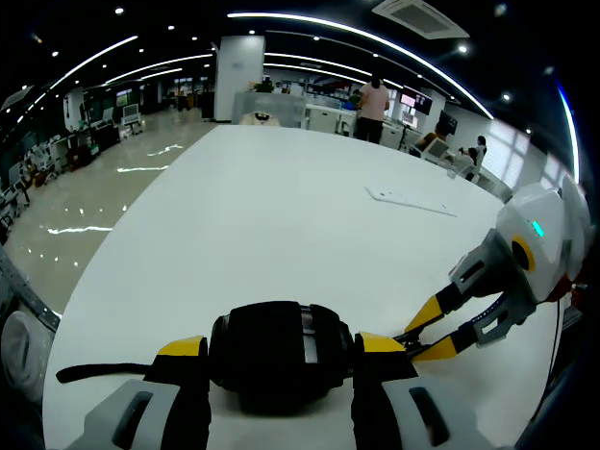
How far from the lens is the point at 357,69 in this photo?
4.845 m

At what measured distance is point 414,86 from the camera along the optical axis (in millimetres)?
4797

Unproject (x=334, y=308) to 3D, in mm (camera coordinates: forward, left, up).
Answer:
(190, -35, -82)

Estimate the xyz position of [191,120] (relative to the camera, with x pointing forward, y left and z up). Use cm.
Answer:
(444.3, 283.4, 286.1)

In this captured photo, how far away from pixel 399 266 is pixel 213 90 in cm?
619.8

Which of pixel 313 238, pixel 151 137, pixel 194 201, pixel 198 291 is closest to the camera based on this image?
pixel 198 291

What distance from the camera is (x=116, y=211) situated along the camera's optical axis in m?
1.442

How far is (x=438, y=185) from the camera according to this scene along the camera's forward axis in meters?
0.637

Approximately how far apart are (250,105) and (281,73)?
530.8 centimetres

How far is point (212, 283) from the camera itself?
18.8cm

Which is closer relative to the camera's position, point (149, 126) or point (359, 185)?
point (359, 185)

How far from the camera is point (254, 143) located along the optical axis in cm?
57.4

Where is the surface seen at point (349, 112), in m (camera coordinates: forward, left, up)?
(2.958, -0.835, 1.849)

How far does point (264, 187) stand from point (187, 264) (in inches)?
8.13

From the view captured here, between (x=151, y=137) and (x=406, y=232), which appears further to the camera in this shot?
(x=151, y=137)

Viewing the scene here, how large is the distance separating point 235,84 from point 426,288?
231.94 inches

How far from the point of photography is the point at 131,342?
113 mm

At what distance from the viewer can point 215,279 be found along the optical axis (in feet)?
0.632

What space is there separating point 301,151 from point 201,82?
636.9 centimetres

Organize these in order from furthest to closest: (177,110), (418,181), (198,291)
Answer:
(177,110)
(418,181)
(198,291)

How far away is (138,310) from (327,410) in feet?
0.633

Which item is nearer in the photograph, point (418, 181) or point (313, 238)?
point (313, 238)

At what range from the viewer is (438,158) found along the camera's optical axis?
8.377ft
